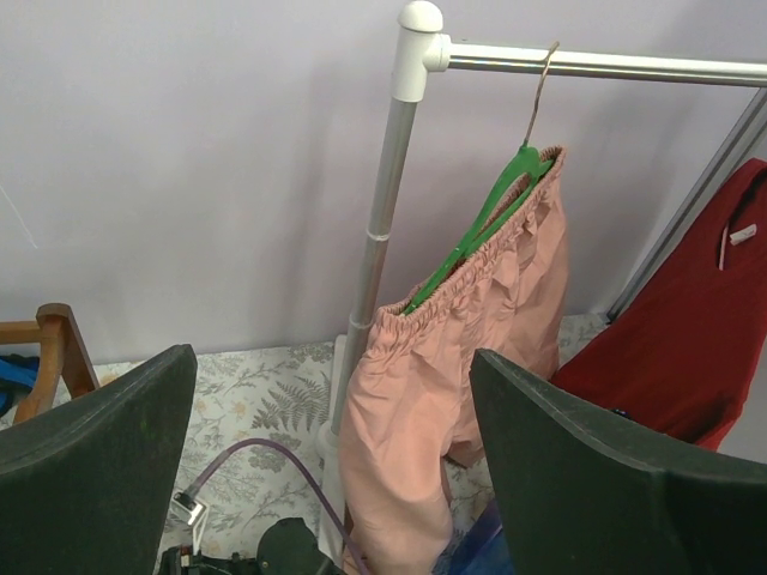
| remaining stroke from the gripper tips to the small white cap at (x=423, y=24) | 28 cm |
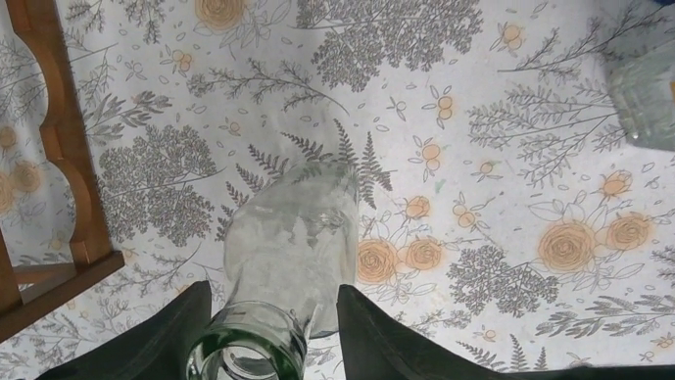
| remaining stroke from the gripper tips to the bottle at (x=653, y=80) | 15 cm |
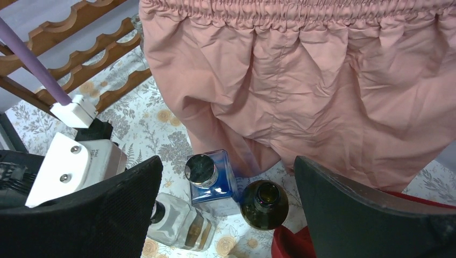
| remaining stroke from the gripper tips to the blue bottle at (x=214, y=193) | 3 cm |
